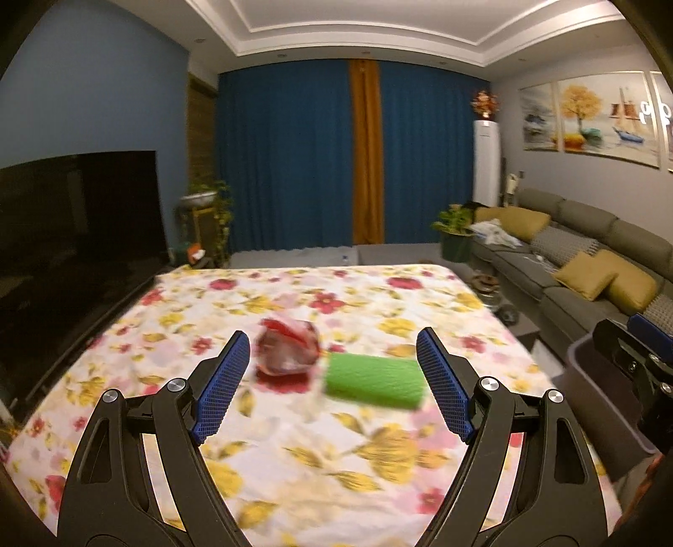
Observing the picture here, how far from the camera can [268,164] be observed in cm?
280.7

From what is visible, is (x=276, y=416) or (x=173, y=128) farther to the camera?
(x=173, y=128)

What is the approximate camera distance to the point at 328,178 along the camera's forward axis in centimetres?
290.2

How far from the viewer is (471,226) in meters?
2.253

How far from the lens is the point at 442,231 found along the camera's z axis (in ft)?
4.038

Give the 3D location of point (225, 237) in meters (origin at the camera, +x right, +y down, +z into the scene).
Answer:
(-0.946, -0.271, 2.087)

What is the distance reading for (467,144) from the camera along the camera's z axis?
2.727 metres

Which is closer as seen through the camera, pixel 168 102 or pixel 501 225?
pixel 168 102

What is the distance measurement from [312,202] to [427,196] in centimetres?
143.9

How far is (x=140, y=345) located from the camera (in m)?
0.344

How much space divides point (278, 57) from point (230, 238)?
2.366 metres

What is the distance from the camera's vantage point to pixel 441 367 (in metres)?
0.086

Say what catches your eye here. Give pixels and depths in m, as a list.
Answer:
- floral cloth [337,463]: 0.193 m
- crumpled red wrapper [287,349]: 0.295 m

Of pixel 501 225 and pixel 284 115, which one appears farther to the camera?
pixel 284 115

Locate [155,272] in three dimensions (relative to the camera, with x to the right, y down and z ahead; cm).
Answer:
(-118.8, 3.1, 140.0)

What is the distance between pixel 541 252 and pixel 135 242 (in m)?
2.964

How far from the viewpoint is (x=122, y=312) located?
41.44 inches

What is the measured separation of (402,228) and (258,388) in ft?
10.003
